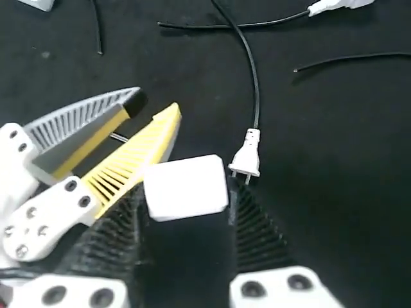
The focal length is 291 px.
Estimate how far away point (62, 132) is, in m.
0.16
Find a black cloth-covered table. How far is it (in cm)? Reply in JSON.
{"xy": [347, 192], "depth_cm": 24.6}
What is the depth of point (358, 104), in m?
0.25
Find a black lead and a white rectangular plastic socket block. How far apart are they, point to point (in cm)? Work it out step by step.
Black lead: at (247, 154), depth ≈ 23.9 cm
White rectangular plastic socket block: at (186, 183), depth ≈ 12.3 cm
Gap across the image ≈ 4.5 cm
Depth gap = 23.9 - 12.3 = 11.6 cm
Total distance = √(gap across the image² + depth gap²) = √(4.5² + 11.6²) = 12.4 cm
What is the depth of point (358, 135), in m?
0.25
